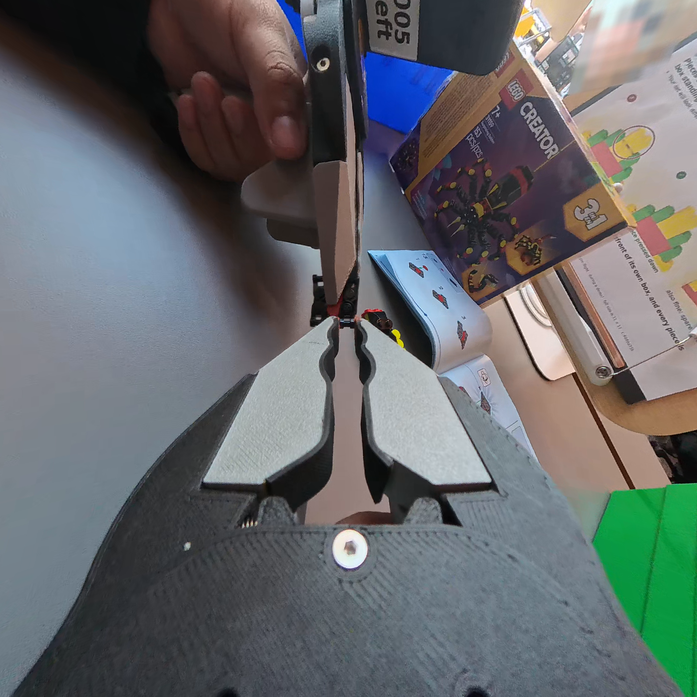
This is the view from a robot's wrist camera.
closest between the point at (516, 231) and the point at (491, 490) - the point at (491, 490)
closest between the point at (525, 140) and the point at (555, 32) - the point at (525, 140)
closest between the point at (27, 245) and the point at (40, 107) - the point at (27, 245)
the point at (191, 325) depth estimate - 6.2 in
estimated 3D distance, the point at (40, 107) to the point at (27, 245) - 3.5 in
